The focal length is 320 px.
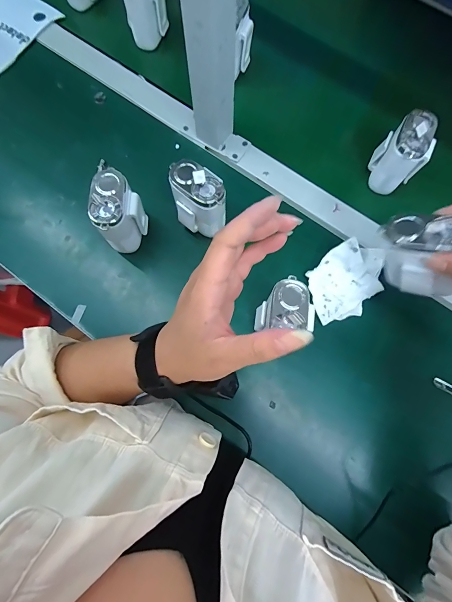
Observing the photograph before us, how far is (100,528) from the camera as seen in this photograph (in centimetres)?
15.3

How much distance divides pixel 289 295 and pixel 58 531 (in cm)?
24.7

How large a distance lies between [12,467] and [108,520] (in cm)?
9.1

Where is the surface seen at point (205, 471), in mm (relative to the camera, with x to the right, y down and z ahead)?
(-15, 125, 232)

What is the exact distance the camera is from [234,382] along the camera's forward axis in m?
0.294

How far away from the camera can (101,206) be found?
0.341m

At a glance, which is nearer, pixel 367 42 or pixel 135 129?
pixel 367 42

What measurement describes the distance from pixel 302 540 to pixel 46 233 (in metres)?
0.434

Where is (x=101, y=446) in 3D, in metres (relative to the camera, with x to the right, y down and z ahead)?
(-0.087, 0.102, 0.222)

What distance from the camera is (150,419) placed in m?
0.254

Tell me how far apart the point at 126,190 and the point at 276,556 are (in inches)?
13.88

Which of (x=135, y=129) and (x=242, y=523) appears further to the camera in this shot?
(x=135, y=129)

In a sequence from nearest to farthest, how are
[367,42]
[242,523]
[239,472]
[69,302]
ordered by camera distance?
1. [242,523]
2. [239,472]
3. [69,302]
4. [367,42]

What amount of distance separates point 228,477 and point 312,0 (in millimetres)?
724

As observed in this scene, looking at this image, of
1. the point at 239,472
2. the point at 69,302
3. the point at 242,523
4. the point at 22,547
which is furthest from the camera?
the point at 69,302

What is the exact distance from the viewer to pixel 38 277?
0.405 meters

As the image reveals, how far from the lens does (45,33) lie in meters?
0.507

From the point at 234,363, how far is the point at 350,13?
0.684m

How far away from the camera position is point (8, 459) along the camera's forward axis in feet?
0.670

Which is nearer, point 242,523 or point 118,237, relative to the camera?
point 242,523

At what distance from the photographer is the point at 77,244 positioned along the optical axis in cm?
41.8

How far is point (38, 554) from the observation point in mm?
139

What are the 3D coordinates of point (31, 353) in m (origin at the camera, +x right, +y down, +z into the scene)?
(-0.176, 0.048, 0.288)
